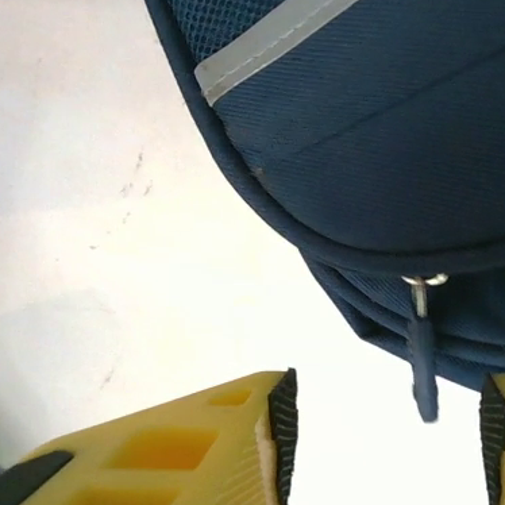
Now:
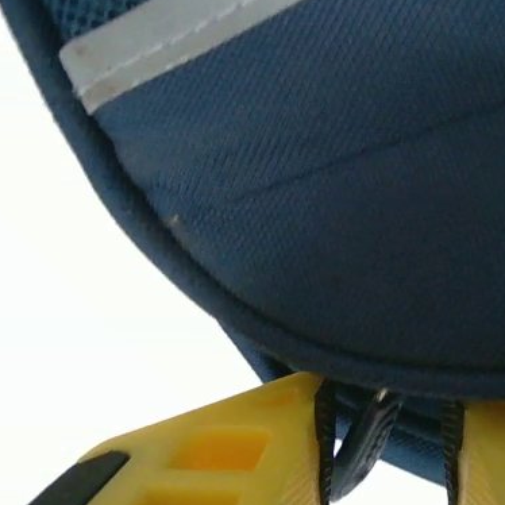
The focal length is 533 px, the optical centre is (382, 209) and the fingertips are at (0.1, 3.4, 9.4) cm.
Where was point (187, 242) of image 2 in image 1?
[267, 184]
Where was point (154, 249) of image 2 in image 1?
[246, 191]
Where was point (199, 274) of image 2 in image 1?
[272, 205]
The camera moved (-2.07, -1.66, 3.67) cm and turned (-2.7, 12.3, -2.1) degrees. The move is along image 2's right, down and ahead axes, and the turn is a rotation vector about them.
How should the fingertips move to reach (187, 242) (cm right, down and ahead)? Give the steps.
Match in image 1: (267, 184)
Lens distortion: small
Without the rotation = (267, 184) rotated by (2.7, -12.3, 2.1) degrees = (140, 149)
Parallax in y = 149 - 242 = -93 px
Pixels from centre = 149 - 209 = -60 px
Depth = (focal length * move down - pixels from centre * move ahead) / parallax = (533 * (-1.66) - (-60) * 3.67) / (-93) = (-884.78 - (-220.2)) / (-93) = -664.58 / (-93) = 7.1 cm
Right of the camera = (x - centre x) * depth / focal length = (187 - 382) * 7.1 / 533 = -2.6 cm
Down from the camera = (y - centre y) * depth / focal length = (242 - 209) * 7.1 / 533 = 0.4 cm
Offset = (right, down, depth) - fingertips = (-2.6, 0.4, 7.1) - (0.1, 3.4, 9.4) = (-2.7, -3.0, -2.3) cm
Between the fingers? no
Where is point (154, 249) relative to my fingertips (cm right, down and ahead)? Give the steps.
Match in image 1: (246, 191)
Lens distortion: small
Without the rotation = (246, 191) rotated by (2.7, -12.3, 2.1) degrees = (116, 155)
Parallax in y = 155 - 249 = -94 px
Pixels from centre = 155 - 209 = -54 px
Depth = (focal length * move down - pixels from centre * move ahead) / parallax = (533 * (-1.66) - (-54) * 3.67) / (-94) = (-884.78 - (-198.18)) / (-94) = -686.6 / (-94) = 7.3 cm
Right of the camera = (x - centre x) * depth / focal length = (154 - 382) * 7.3 / 533 = -3.1 cm
Down from the camera = (y - centre y) * depth / focal length = (249 - 209) * 7.3 / 533 = 0.5 cm
Offset = (right, down, depth) - fingertips = (-3.1, 0.5, 7.3) - (0.1, 3.4, 9.4) = (-3.2, -2.9, -2.1) cm
Between the fingers? no
